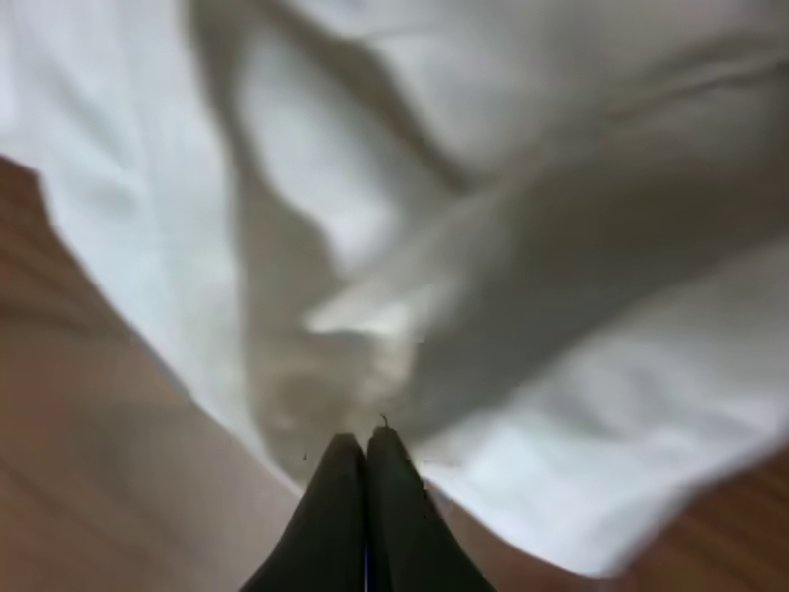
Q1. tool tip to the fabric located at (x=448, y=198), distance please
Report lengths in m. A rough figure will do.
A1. 0.07

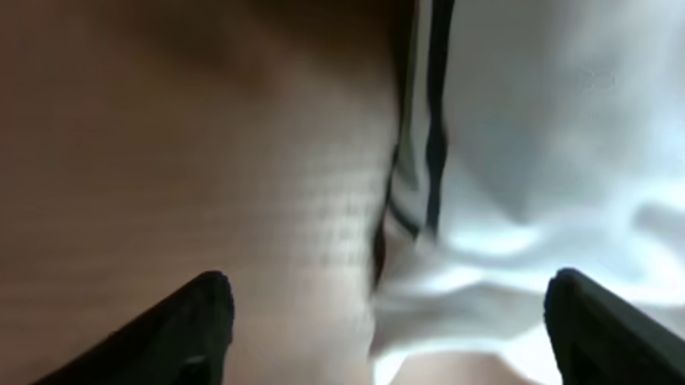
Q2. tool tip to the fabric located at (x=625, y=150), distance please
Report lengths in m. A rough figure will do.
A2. 0.10

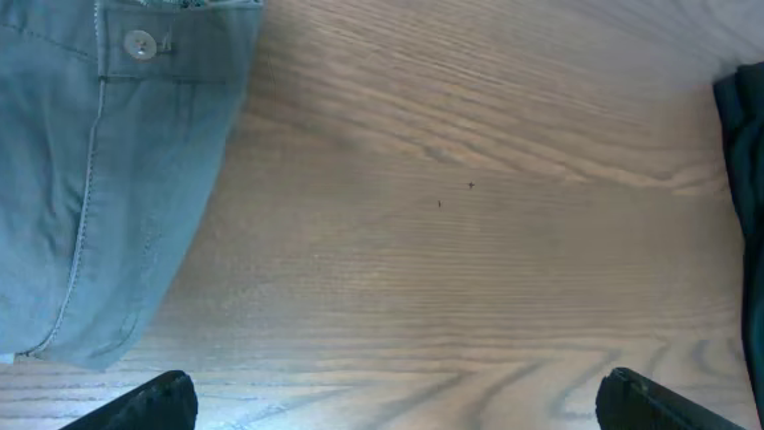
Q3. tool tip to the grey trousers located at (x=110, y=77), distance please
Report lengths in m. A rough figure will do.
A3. 0.22

